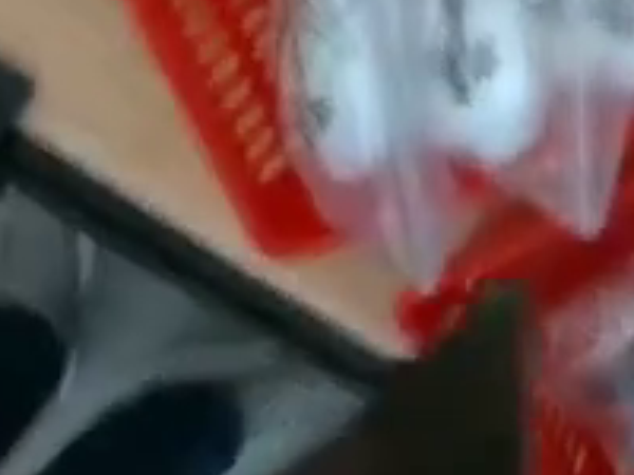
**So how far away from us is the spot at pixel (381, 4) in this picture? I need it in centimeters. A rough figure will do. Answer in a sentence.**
Measured from the camera, the spot at pixel (381, 4) is 21 centimeters away.

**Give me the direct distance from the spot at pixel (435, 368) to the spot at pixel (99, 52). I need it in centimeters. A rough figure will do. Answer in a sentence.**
Going straight from the spot at pixel (435, 368) to the spot at pixel (99, 52) covers 26 centimeters.

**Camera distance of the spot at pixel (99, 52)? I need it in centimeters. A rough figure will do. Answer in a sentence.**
The scene depth at the spot at pixel (99, 52) is 32 centimeters.

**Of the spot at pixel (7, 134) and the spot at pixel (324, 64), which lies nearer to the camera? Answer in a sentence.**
Checking the spot at pixel (7, 134) against the spot at pixel (324, 64), the one with less depth is the spot at pixel (324, 64).

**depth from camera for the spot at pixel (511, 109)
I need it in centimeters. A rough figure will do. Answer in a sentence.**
The distance from the camera to the spot at pixel (511, 109) is 22 centimeters.

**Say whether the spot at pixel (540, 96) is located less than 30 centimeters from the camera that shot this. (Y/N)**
Y

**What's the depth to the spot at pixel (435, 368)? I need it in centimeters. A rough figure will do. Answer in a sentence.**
Relative to the camera, the spot at pixel (435, 368) sits at a depth of 8 centimeters.

